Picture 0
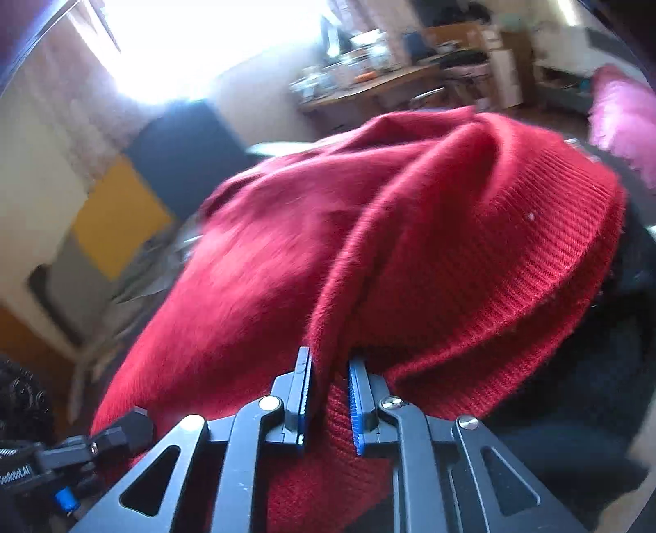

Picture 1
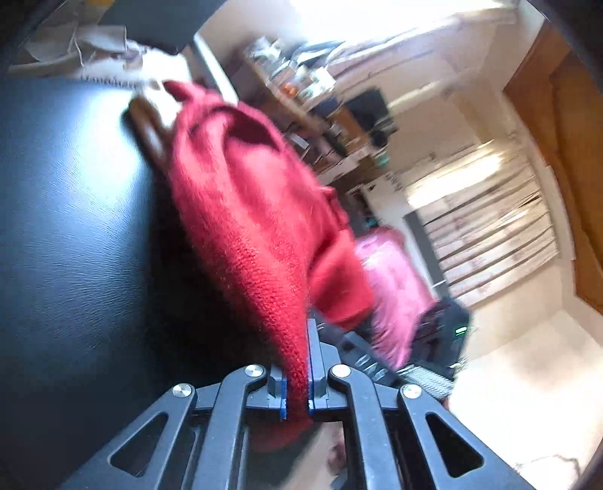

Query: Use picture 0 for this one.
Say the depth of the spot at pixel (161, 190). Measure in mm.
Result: 872
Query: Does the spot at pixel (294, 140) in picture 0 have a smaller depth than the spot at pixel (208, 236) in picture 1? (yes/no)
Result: no
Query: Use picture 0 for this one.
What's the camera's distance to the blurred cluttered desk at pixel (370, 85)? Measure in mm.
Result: 912
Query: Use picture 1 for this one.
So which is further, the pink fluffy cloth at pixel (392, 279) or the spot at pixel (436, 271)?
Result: spot at pixel (436, 271)
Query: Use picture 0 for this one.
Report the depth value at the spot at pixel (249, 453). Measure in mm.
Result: 51
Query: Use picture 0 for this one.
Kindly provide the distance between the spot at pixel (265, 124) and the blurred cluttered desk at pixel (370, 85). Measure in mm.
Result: 611
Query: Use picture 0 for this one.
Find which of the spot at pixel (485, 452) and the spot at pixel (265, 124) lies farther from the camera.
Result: spot at pixel (265, 124)
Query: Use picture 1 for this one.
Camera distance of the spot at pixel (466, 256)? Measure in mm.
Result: 2379
